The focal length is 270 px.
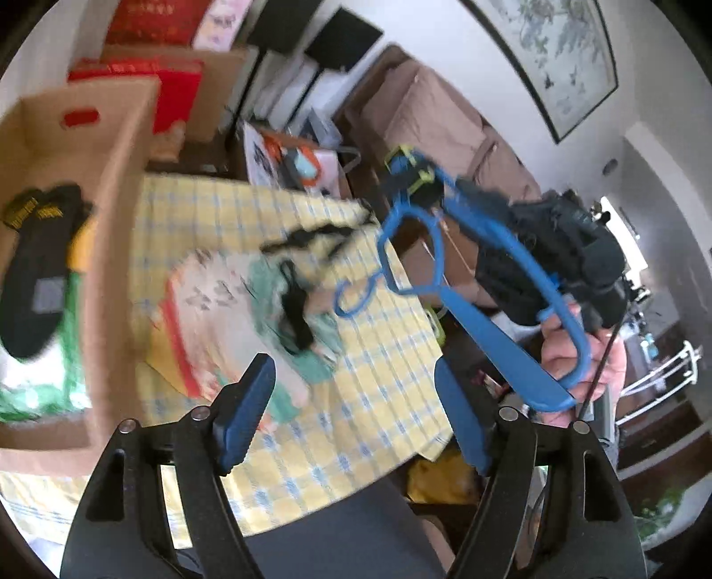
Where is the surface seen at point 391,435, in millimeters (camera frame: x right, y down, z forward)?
(42, 168, 274)

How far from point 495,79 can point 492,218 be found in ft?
4.842

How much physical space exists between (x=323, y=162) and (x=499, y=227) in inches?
30.01

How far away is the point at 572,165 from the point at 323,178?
260.7 cm

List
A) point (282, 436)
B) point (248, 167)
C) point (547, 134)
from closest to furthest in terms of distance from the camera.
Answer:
point (282, 436), point (248, 167), point (547, 134)

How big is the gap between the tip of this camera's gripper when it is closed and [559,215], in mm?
154

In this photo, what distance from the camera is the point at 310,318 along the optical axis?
29.8 cm

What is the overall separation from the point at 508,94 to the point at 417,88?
79.4 centimetres

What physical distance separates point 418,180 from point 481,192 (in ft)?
0.330

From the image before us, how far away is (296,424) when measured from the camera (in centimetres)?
22.8

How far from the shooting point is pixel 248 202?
0.337 meters

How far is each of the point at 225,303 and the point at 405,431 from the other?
9.69 inches

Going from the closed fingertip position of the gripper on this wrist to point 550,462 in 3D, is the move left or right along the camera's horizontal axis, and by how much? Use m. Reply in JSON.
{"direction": "right", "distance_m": 0.061}

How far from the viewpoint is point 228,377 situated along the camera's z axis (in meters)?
0.215

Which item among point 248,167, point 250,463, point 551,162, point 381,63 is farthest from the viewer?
point 551,162

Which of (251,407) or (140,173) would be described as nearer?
(251,407)

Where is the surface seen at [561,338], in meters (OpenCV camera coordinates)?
(0.150, 0.038, 0.153)

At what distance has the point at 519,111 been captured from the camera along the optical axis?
120.6cm

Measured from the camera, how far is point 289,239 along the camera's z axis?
34.4 cm

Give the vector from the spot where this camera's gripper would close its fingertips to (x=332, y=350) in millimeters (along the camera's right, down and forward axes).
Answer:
(-23, 35, 161)

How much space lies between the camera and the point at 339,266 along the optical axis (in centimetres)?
37.5

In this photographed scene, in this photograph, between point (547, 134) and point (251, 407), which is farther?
point (547, 134)

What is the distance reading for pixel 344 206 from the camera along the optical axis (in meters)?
0.457

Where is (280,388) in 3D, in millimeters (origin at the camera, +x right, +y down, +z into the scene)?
(-69, 95, 237)

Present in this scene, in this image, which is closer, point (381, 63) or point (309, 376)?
point (309, 376)

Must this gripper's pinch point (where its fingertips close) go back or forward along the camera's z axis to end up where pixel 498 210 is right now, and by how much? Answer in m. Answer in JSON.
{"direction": "forward", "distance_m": 0.027}

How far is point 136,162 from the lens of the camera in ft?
0.595
